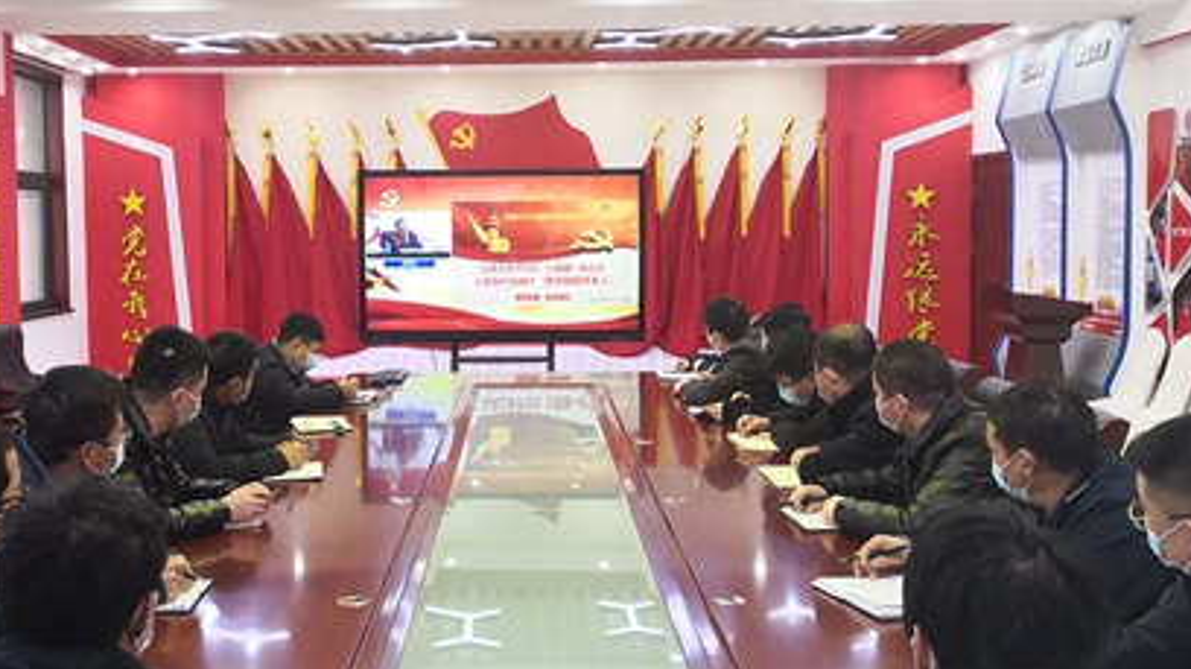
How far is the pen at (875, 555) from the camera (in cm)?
311.0
